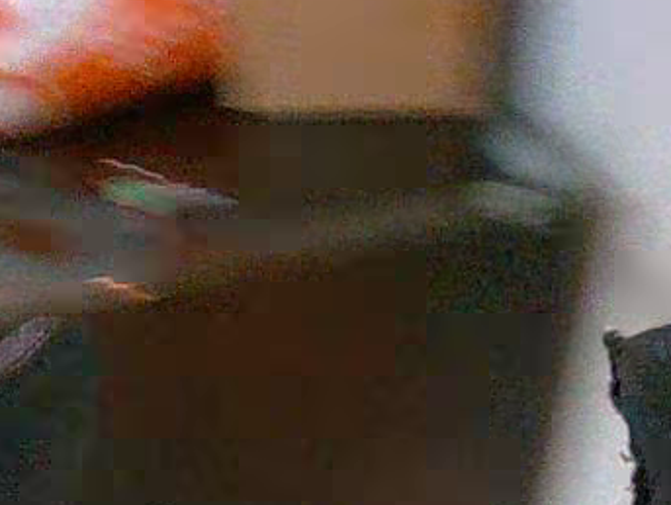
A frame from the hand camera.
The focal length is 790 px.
Could you check if point column 595, row 247 is closer to the camera than 10 inches? -> Nope.
Estimate the distance from the camera to point column 106, row 65. -> I'd say 22.3 inches.
Which is the closer of the two, point column 36, row 327 or point column 34, row 112? -> Point column 36, row 327, it seems.
distance camera point column 87, row 20 -> Close to 21.4 inches.
Which is further into the scene, point column 638, row 116 or point column 104, row 18? -> Point column 104, row 18, by depth.
